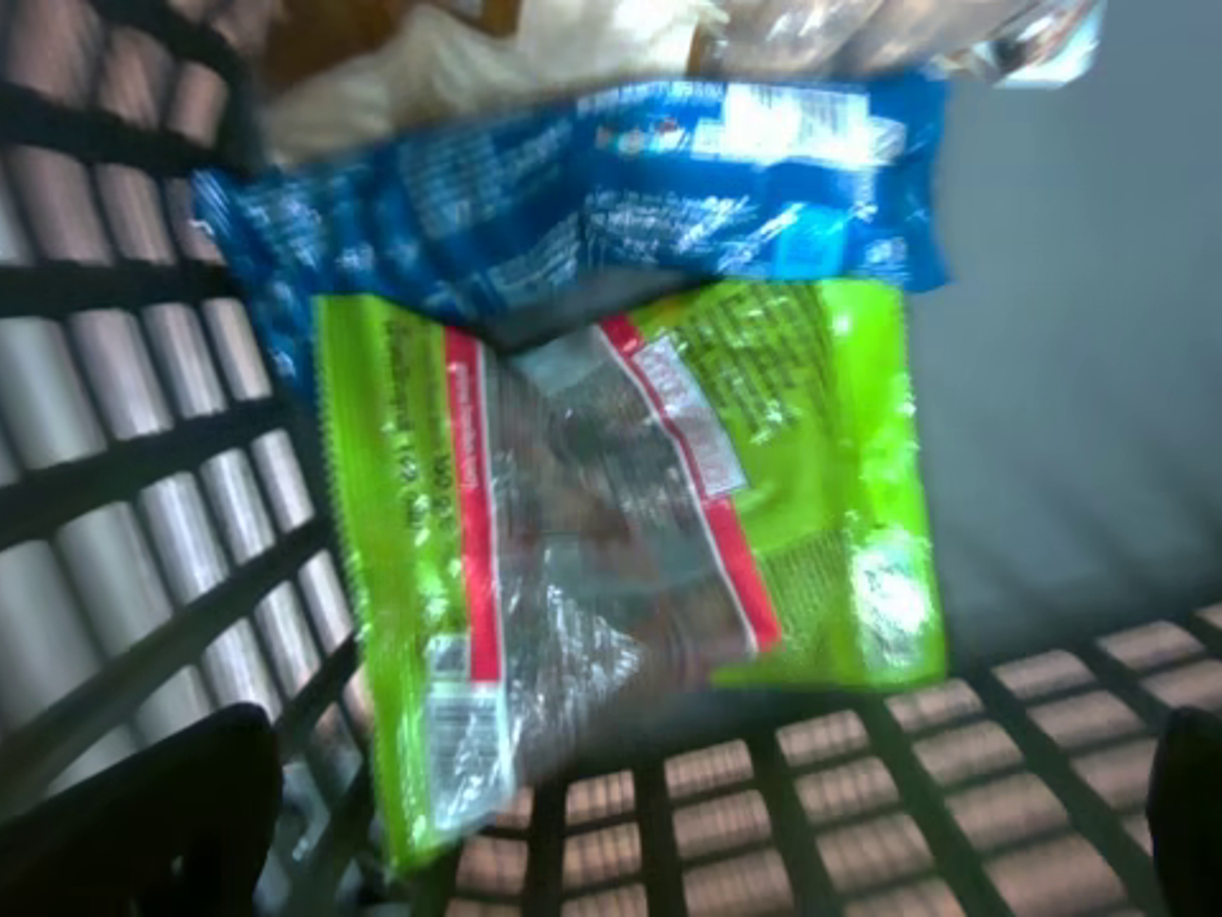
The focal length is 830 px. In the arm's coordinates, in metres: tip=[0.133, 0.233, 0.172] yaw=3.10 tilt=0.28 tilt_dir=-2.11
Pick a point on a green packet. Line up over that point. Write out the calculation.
Green packet: at (647, 551)
Going straight down, the gripper lands at: (631, 489)
Error right in the picture ~ 0.004 m
Error up in the picture ~ -0.015 m
Picture right, in the arm's axes = (cos(yaw), sin(yaw)) = (cos(3.10), sin(3.10)) = (-0.999, 0.042)
Picture up, in the arm's axes = (-sin(yaw), cos(yaw)) = (-0.042, -0.999)
Move = error right * picture right + error up * picture up = 0.004 * (-0.999, 0.042) + (-0.015) * (-0.042, -0.999) = (-0.003, 0.015) m
Target = tip + move = (0.133, 0.233) + (-0.003, 0.015) = (0.130, 0.248) m
Distance to move = sqrt((-0.003)**2 + 0.015**2) = 0.015 m
Already lined up (within 0.02 m)? 0.015 < 0.02, so yes
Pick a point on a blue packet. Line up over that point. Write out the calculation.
Blue packet: at (625, 217)
Going straight down, the gripper lands at: (631, 489)
Error right in the picture ~ -0.001 m
Error up in the picture ~ 0.071 m
Picture right, in the arm's axes = (cos(yaw), sin(yaw)) = (cos(3.10), sin(3.10)) = (-0.999, 0.042)
Picture up, in the arm's axes = (-sin(yaw), cos(yaw)) = (-0.042, -0.999)
Move = error right * picture right + error up * picture up = -0.001 * (-0.999, 0.042) + 0.071 * (-0.042, -0.999) = (-0.002, -0.071) m
Target = tip + move = (0.133, 0.233) + (-0.002, -0.071) = (0.131, 0.162) m
Distance to move = sqrt((-0.002)**2 + (-0.071)**2) = 0.071 m
Already lined up (within 0.02 m)? 0.071 >= 0.02, so no
